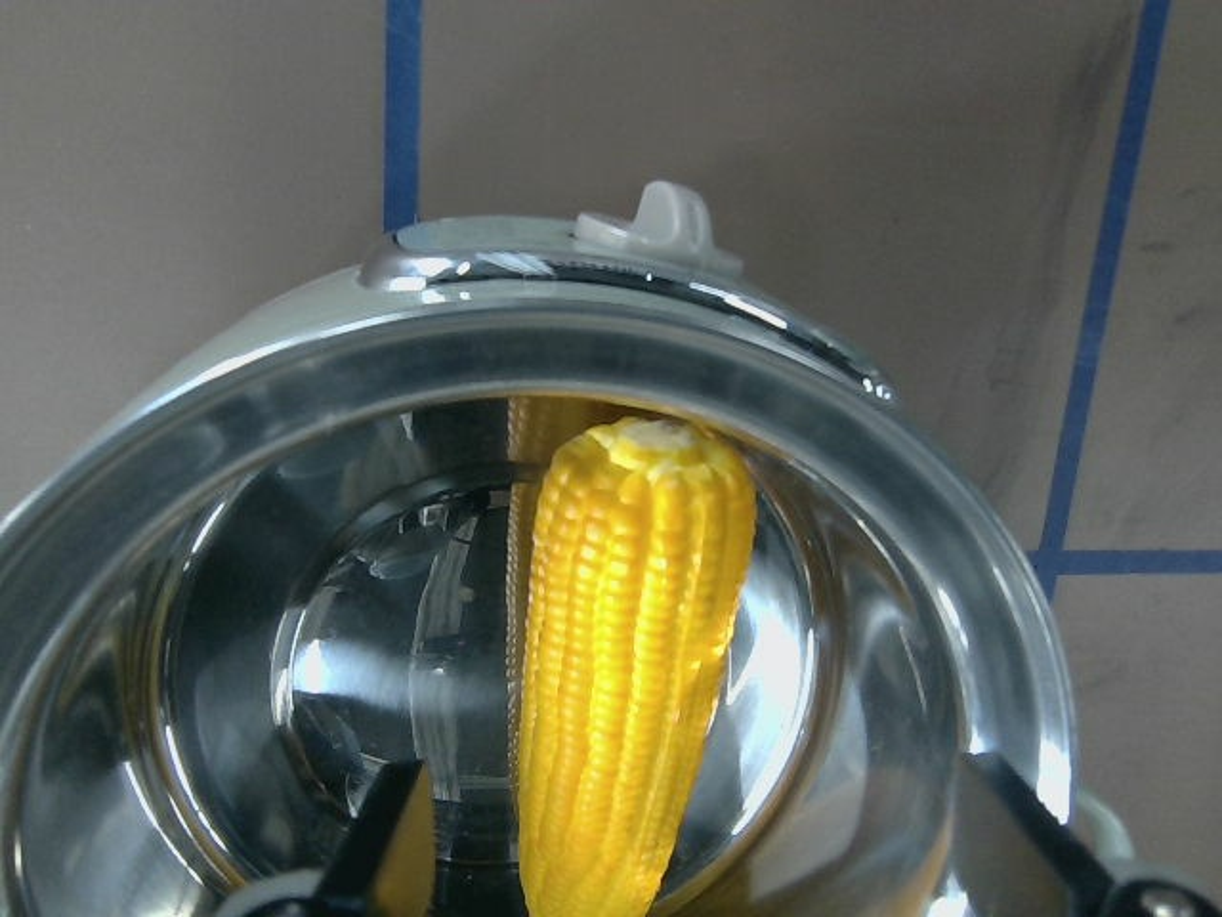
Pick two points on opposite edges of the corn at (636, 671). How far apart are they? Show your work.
Real span ≈ 4.8 cm
Opposite edges: (525, 660), (721, 680)
Apparent span = sqrt((721 - 525)^2 + (680 - 660)^2) = 197 px
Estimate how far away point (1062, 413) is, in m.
0.32
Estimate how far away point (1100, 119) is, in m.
0.30
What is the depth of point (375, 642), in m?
0.26
